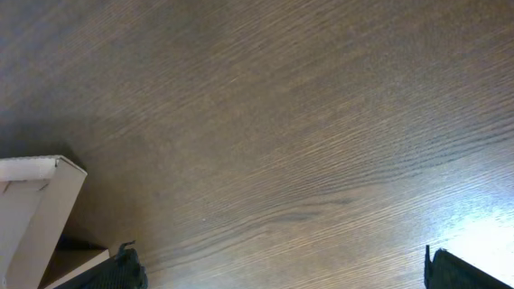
- L/R offset from the gripper to the box at (41,180): 29.9 cm left
- the box at (41,180) approach-axis distance ahead of gripper: 23.5 cm
